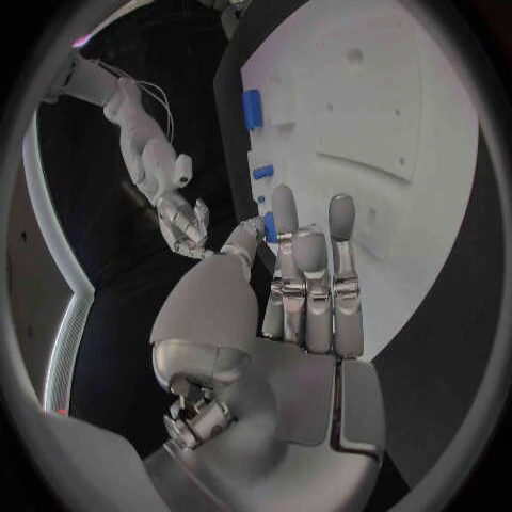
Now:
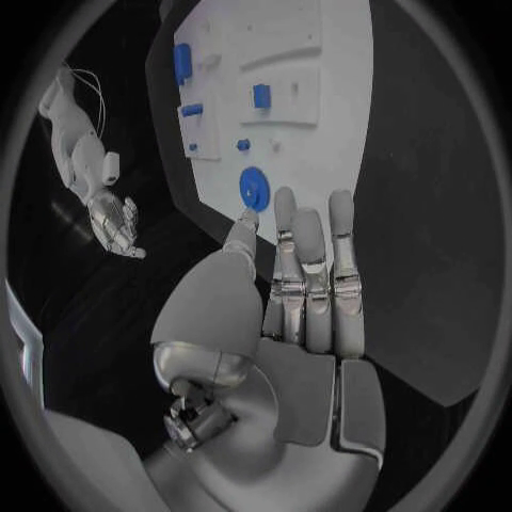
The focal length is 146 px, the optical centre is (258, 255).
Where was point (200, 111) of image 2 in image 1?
[270, 174]
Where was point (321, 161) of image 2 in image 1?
[381, 291]
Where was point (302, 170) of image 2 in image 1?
[362, 286]
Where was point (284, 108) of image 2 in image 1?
[358, 227]
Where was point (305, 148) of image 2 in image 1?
[370, 271]
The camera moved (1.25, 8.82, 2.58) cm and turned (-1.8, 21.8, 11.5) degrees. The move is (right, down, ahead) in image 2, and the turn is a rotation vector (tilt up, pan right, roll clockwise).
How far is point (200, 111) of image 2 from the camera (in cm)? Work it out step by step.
Same point in image 1: (270, 174)
Lens distortion: too large to triangulate
Depth ≈ 19.1 cm
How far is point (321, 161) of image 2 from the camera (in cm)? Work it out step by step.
Same point in image 1: (381, 291)
Lens distortion: too large to triangulate
Depth ≈ 14.1 cm
